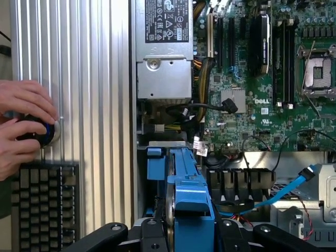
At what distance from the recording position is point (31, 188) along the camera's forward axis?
0.386 meters

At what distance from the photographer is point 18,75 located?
1.364ft

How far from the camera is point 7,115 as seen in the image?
1.231 ft

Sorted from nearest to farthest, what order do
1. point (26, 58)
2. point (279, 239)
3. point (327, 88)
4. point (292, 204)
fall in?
point (279, 239) → point (292, 204) → point (327, 88) → point (26, 58)

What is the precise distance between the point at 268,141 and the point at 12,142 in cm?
43.4

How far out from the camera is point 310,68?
1.223ft

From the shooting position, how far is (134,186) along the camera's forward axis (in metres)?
0.239

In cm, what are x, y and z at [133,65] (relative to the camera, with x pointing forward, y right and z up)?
(23.7, -3.9, 7.2)

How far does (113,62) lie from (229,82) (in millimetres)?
228

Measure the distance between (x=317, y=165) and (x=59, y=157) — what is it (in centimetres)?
45.9

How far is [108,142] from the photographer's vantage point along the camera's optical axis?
1.360 feet

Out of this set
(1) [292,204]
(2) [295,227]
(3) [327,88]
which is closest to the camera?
(2) [295,227]

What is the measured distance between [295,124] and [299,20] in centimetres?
19.0

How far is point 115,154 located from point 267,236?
1.171 ft

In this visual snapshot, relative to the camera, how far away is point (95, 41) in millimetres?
410

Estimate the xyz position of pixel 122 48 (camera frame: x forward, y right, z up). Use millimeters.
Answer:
(408, -89, 158)

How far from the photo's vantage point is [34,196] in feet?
1.270

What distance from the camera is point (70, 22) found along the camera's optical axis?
41.1 centimetres

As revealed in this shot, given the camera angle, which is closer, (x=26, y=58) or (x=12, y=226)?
(x=12, y=226)

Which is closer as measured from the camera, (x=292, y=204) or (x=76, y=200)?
(x=292, y=204)

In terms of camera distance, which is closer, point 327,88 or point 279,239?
point 279,239

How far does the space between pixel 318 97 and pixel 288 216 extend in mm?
230

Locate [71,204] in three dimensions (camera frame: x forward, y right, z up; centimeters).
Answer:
(38.9, -18.2, -14.3)
